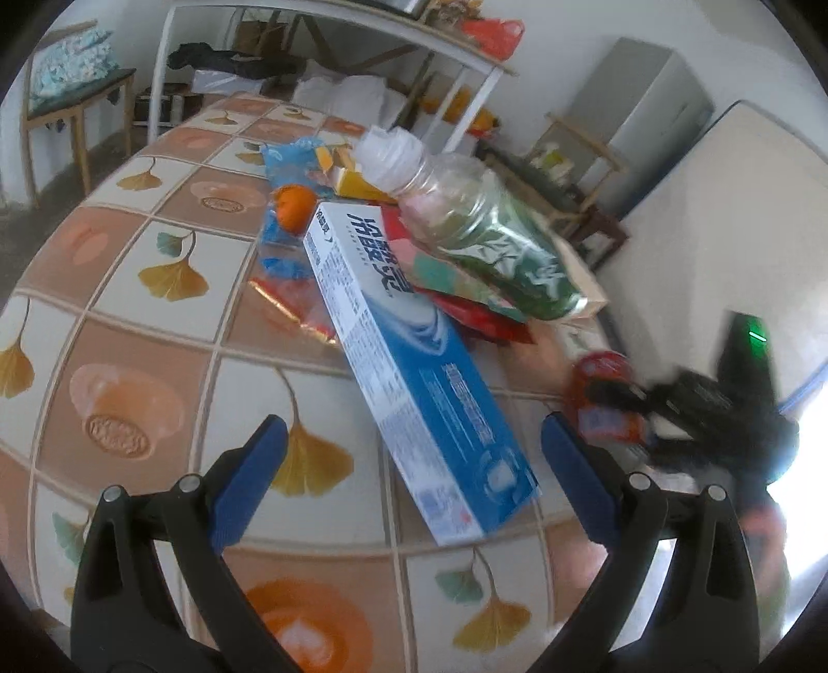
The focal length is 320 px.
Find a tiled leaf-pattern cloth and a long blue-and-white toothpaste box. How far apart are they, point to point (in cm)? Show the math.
Tiled leaf-pattern cloth: pixel (156, 321), depth ≈ 14.0 cm
Long blue-and-white toothpaste box: pixel (409, 373), depth ≈ 14.1 cm
Gap across the image ≈ 15.1 cm
Depth gap = 14.1 − 14.0 = 0.1 cm
Total distance = √(gap across the image² + depth gap²) = √(15.1² + 0.1²) = 15.1 cm
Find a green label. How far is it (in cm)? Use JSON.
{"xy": [482, 228], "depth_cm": 19.1}
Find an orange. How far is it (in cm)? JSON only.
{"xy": [295, 207], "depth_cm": 21.7}
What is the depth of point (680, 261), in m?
1.242
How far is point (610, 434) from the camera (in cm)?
16.6
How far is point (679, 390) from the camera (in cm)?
12.7
